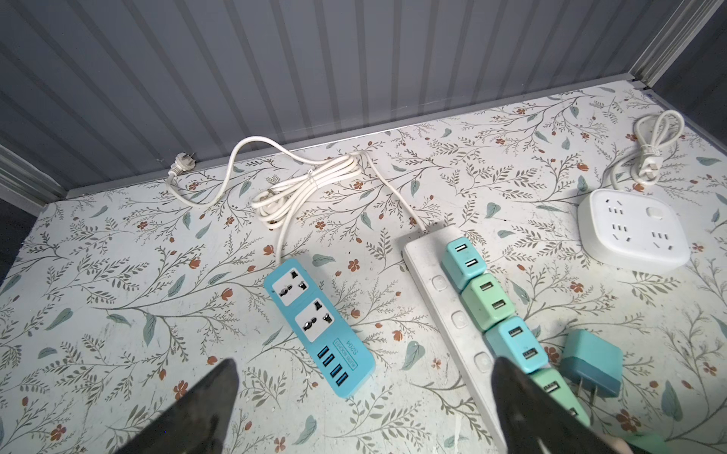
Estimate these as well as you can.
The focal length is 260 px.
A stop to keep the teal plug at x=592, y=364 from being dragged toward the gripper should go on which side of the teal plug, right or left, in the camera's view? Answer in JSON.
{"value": "left"}
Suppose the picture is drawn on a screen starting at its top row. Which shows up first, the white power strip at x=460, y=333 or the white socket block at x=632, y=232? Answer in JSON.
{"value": "the white socket block"}
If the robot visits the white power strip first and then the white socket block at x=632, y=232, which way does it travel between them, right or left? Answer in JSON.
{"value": "right"}
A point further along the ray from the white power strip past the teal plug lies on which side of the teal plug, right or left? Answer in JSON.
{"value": "right"}
